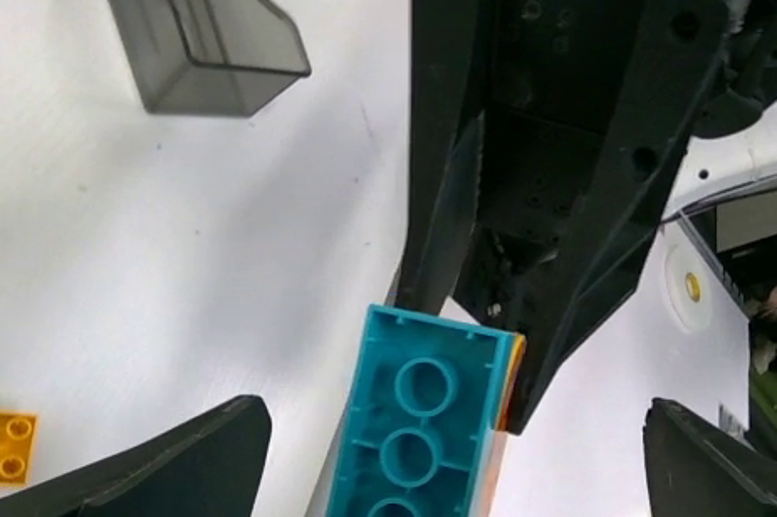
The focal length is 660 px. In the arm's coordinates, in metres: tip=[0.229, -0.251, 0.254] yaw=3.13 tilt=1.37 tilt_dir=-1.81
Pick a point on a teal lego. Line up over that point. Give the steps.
Teal lego: at (428, 386)
Spot straight below the gripper: (441, 415)
Offset right in the picture ≈ -0.004 m
Offset up in the picture ≈ 0.006 m
Picture right, in the arm's axes = (cos(yaw), sin(yaw)) = (cos(3.13), sin(3.13)) = (-1.000, 0.012)
Picture up, in the arm's axes = (-sin(yaw), cos(yaw)) = (-0.012, -1.000)
Move = offset right * picture right + offset up * picture up = -0.004 * (-1.000, 0.012) + 0.006 * (-0.012, -1.000) = (0.004, -0.006) m
Goal = tip + move = (0.229, -0.251) + (0.004, -0.006) = (0.233, -0.257) m
Length of the move = sqrt(0.004^2 + (-0.006)^2) = 0.007 m
Lined up to begin with (within 0.02 m)? 0.007 < 0.02, so yes
